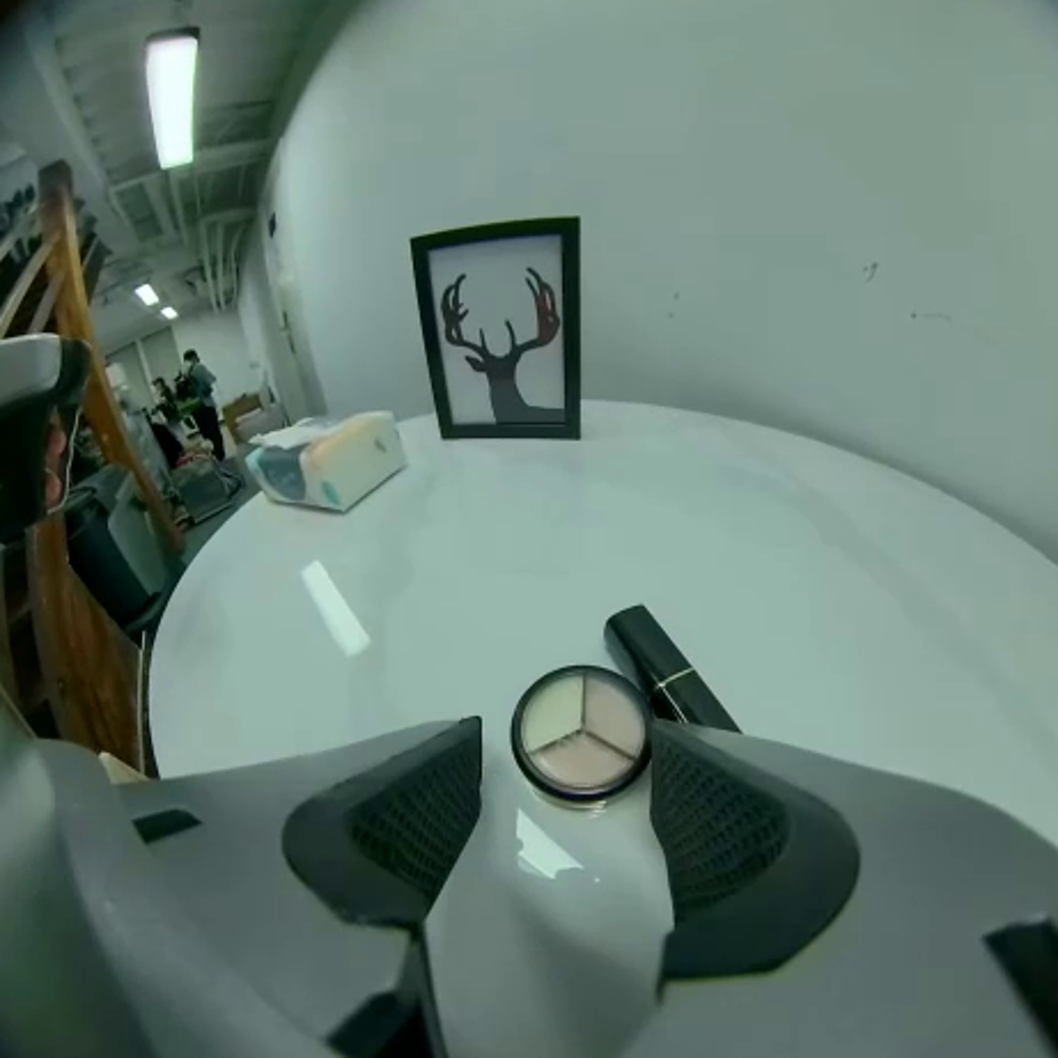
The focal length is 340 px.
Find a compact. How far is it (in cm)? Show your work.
Pixel: (581, 735)
Endpoints: (580, 666), (580, 802)
Size in pixels = 802 - 666 = 136 px
Physical size ~ 3.4 cm
Depth = focal length * physical size / size in pixels = 340 * 3.4 / 136 = 8.5 cm
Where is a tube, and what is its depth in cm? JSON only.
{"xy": [664, 668], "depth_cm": 12.4}
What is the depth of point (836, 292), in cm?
27.1
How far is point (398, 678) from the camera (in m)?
0.141
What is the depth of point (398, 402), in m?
1.140
